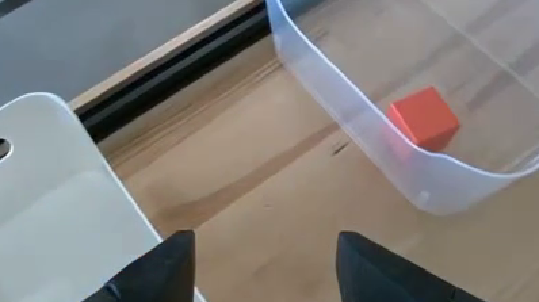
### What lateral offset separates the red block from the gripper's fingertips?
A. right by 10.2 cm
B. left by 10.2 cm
A. right by 10.2 cm

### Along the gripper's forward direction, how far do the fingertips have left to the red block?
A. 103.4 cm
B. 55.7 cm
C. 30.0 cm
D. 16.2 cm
D. 16.2 cm

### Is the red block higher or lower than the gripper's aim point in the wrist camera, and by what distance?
up by 0.2 cm

